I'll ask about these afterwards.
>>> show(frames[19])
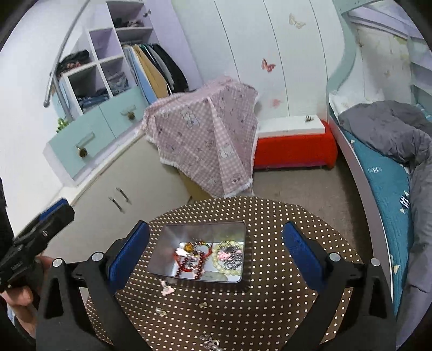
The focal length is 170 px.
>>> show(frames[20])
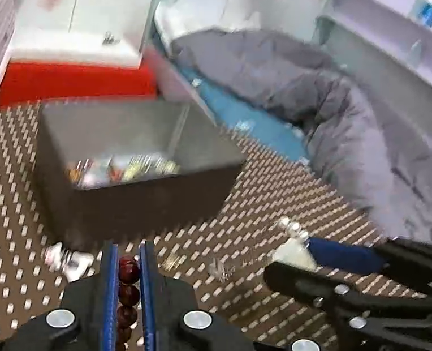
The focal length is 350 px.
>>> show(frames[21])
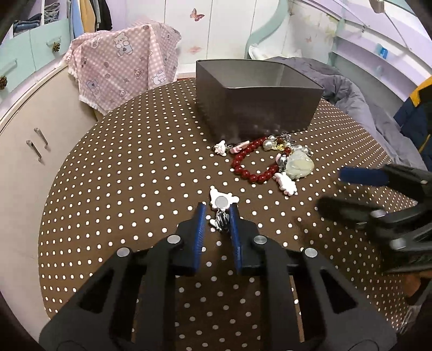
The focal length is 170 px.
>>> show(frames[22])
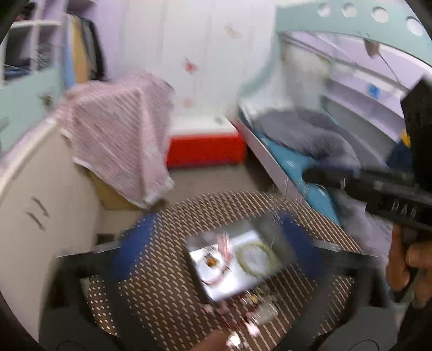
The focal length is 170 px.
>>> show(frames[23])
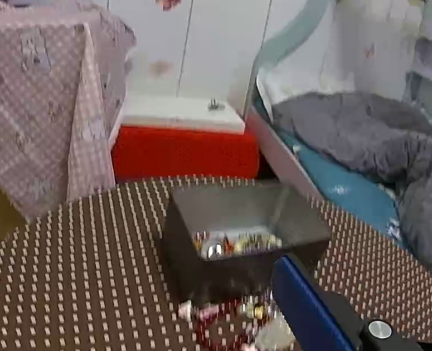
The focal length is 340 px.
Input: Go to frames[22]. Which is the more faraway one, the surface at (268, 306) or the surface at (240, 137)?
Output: surface at (240, 137)
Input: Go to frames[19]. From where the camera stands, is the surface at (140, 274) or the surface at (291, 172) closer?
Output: surface at (140, 274)
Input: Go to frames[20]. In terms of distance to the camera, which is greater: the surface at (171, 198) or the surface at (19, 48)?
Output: surface at (19, 48)
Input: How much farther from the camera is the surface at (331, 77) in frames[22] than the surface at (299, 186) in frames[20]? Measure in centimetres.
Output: 106.3
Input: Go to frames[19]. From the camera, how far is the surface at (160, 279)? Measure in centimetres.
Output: 25.9
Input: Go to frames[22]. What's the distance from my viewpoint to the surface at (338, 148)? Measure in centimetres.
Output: 83.8
